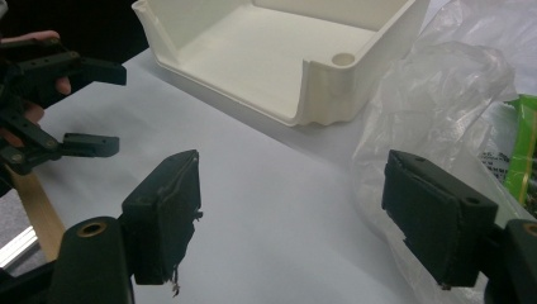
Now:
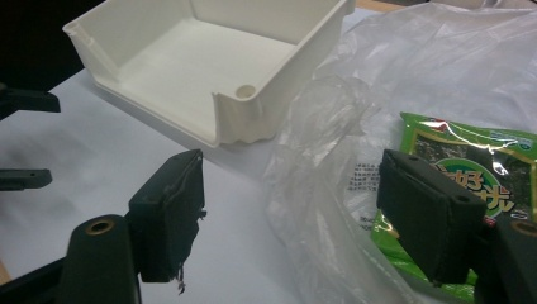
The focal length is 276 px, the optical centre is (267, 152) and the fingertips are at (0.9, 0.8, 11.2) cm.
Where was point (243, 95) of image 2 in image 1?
[341, 63]
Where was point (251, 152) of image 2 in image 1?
[327, 135]
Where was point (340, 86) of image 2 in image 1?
[461, 53]
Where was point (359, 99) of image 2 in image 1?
[494, 63]
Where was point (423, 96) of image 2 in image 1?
[529, 81]
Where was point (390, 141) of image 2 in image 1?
[494, 127]
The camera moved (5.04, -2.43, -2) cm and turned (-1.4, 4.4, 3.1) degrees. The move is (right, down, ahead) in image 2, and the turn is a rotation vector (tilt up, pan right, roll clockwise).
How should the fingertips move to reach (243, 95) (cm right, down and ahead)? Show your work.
Match in image 1: (341, 63)
Lens distortion: small
Without the rotation = (341, 63) rotated by (1.4, -4.4, -3.1) degrees = (314, 54)
Disparity in x = 314 − 243 = 71 px
Pixels from centre = 314 − 267 = 47 px
Depth = (focal length × move right − pixels from centre × move ahead) / disparity = (276 × 5.04 − 47 × (-2)) / 71 = (1391.04 − (-94)) / 71 = 1485.04 / 71 = 20.9 cm
Right of the camera = (x − centre x) × depth / focal length = (243 − 267) × 20.9 / 276 = -1.8 cm
Down from the camera = (y − centre y) × depth / focal length = (95 − 152) × 20.9 / 276 = -4.3 cm
From the fingertips = (right, down, depth) − fingertips = (-1.8, -4.3, 20.9) − (0.9, 0.8, 11.2) = (-2.7, -5.1, 9.7) cm
Between the fingers? no
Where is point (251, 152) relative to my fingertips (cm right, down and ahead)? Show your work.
Match in image 1: (327, 135)
Lens distortion: small
Without the rotation = (327, 135) rotated by (1.4, -4.4, -3.1) degrees = (304, 126)
Disparity in x = 304 − 251 = 53 px
Pixels from centre = 304 − 267 = 37 px
Depth = (focal length × move right − pixels from centre × move ahead) / disparity = (276 × 5.04 − 37 × (-2)) / 53 = (1391.04 − (-74)) / 53 = 1465.04 / 53 = 27.6 cm
Right of the camera = (x − centre x) × depth / focal length = (251 − 267) × 27.6 / 276 = -1.6 cm
Down from the camera = (y − centre y) × depth / focal length = (152 − 152) × 27.6 / 276 = 0.0 cm
From the fingertips = (right, down, depth) − fingertips = (-1.6, 0.0, 27.6) − (0.9, 0.8, 11.2) = (-2.5, -0.8, 16.4) cm
Between the fingers? no
